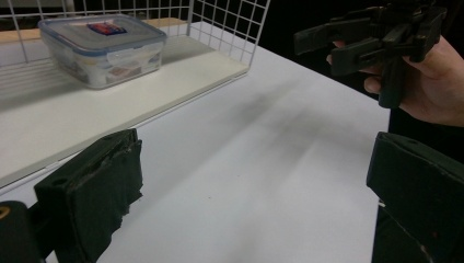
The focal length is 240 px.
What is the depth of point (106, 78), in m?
0.27
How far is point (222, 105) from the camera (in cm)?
34.1
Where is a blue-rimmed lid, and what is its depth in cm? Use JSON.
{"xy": [103, 49], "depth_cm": 24.7}
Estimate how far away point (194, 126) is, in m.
0.29
